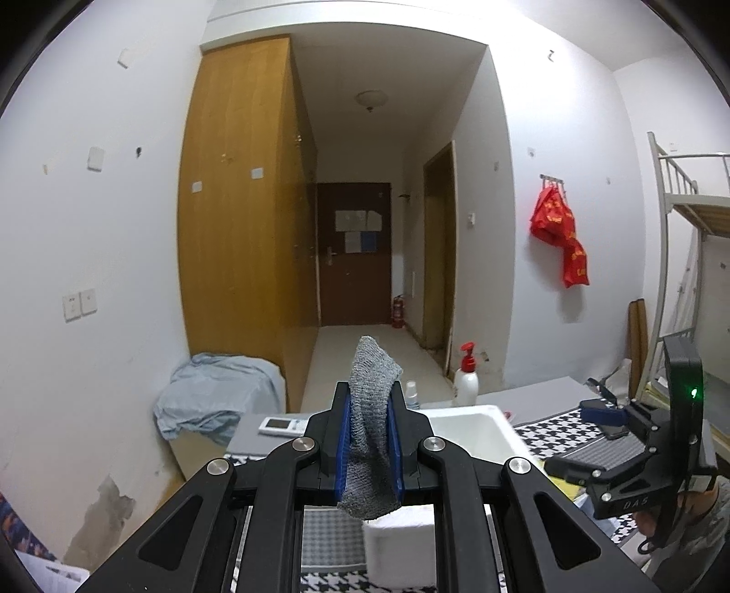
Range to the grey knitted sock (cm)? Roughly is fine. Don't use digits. Ten centimetres
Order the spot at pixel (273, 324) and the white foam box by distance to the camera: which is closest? The white foam box
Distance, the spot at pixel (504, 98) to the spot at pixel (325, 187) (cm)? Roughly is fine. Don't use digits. Two hundred ninety-one centimetres
